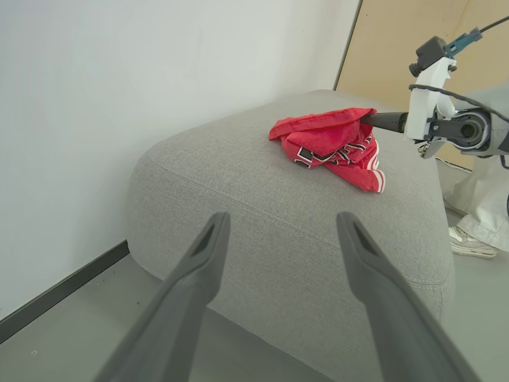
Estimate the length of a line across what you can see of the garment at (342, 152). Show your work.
True span ≈ 14.3 cm
Edges: (293, 160), (378, 148)
Span in pixels = √((378 − 293)² + (160 − 148)²) = 86 px
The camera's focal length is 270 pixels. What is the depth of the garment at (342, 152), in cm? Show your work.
Distance = focal length × true span ÷ span in pixels = 270 × 14.3 ÷ 86 = 44.9 cm
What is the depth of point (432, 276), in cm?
35.3
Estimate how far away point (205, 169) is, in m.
0.420
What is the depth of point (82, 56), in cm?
39.1
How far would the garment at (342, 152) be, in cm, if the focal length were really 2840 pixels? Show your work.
Distance = focal length × true span ÷ span in pixels = 2840 × 14.3 ÷ 86 = 472.2 cm
